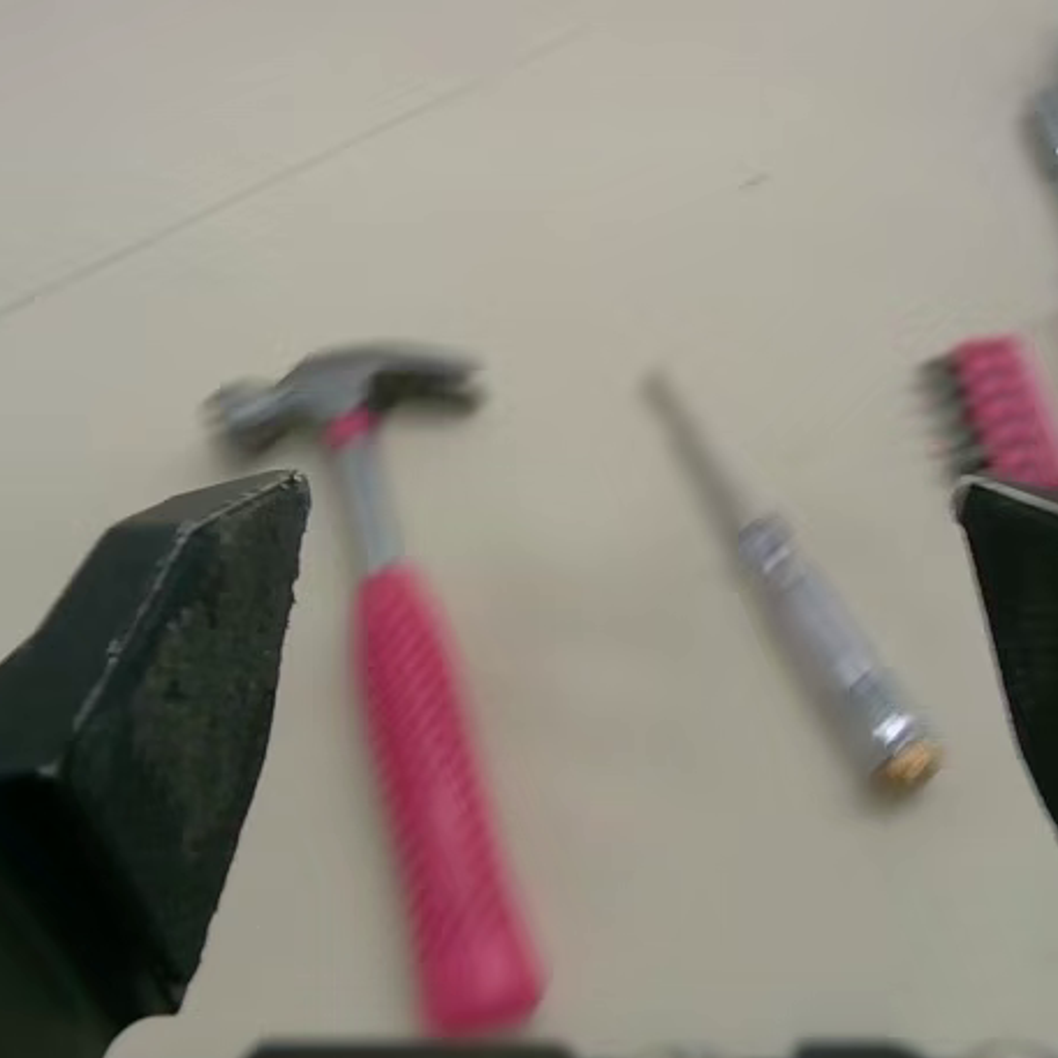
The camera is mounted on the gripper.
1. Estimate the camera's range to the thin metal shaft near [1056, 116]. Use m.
0.295
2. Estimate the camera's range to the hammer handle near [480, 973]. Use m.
0.164
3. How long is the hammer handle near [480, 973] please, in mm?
101
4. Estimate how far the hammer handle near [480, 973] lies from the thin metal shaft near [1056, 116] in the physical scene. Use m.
0.307
